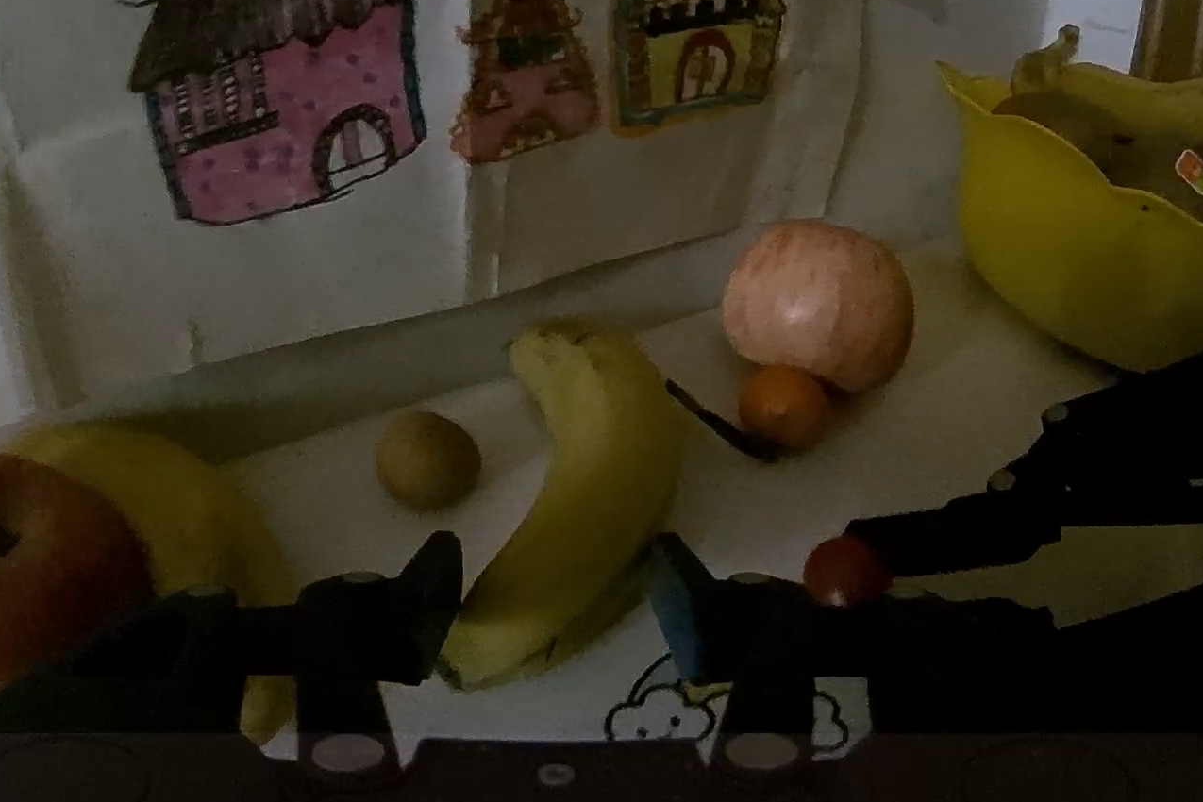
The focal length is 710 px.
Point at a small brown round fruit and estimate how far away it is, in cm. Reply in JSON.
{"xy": [428, 461], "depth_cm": 18.8}
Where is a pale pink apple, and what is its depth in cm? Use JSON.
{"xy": [818, 306], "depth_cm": 21.1}
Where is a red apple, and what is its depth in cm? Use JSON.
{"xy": [7, 570], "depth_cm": 11.6}
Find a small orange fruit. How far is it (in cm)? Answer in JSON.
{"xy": [785, 405], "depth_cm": 21.2}
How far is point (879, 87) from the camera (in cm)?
29.2
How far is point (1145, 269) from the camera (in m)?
0.207
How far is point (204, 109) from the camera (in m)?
0.158
